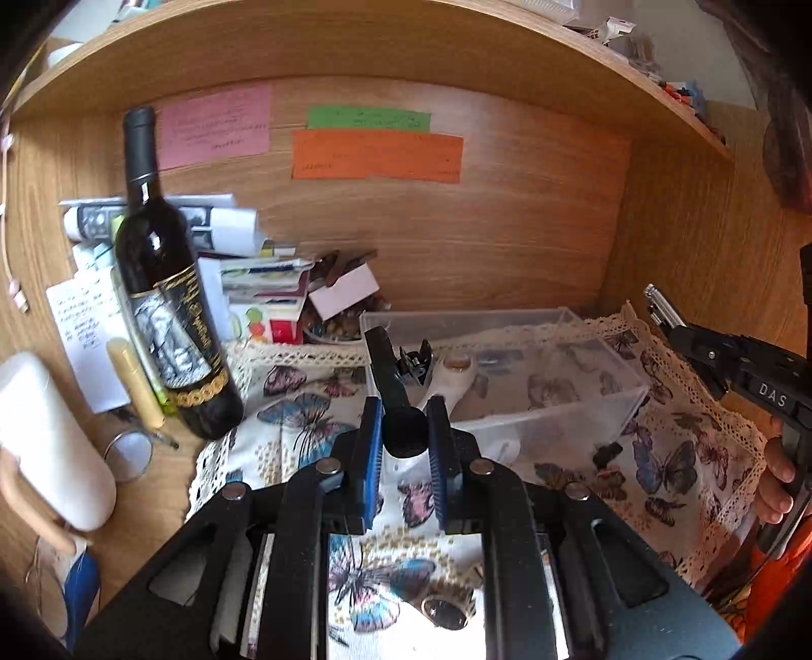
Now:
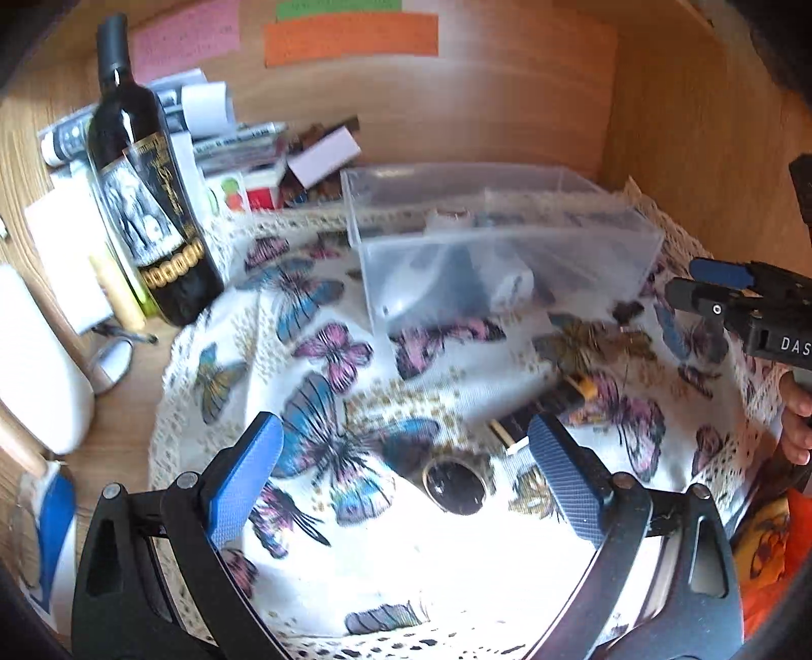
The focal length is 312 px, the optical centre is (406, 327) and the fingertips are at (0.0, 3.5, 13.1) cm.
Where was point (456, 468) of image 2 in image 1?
[446, 603]
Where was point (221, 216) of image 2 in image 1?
[243, 342]
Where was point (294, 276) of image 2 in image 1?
[313, 415]
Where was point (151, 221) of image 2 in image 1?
[182, 354]
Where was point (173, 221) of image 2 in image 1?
[202, 354]
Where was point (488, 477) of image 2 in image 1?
[470, 609]
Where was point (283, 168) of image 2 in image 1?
[304, 301]
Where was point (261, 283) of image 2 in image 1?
[283, 418]
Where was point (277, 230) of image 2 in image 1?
[296, 360]
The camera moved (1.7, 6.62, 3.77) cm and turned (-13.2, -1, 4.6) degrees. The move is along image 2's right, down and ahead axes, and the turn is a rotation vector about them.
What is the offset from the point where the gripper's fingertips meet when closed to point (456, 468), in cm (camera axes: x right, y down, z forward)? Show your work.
In image 1: (446, 603)
Lens distortion: too large to triangulate
Estimated depth ≈ 14.5 cm
Right of the camera ≈ 2.5 cm
Down from the camera ≈ 7.1 cm
From the fingertips = (right, down, depth) − fingertips = (2.5, 7.1, 14.5) − (0.0, 3.5, 13.1) = (2.5, 3.6, 1.4) cm
Would the fingertips close on that exact spot? no
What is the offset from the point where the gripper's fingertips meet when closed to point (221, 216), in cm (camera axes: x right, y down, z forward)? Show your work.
In image 1: (243, 342)
Lens distortion: too large to triangulate
Estimated depth ≈ 24.2 cm
Right of the camera ≈ -17.4 cm
Down from the camera ≈ -10.4 cm
From the fingertips = (right, down, depth) − fingertips = (-17.4, -10.4, 24.2) − (0.0, 3.5, 13.1) = (-17.4, -13.9, 11.1) cm
Would the fingertips close on that exact spot? no
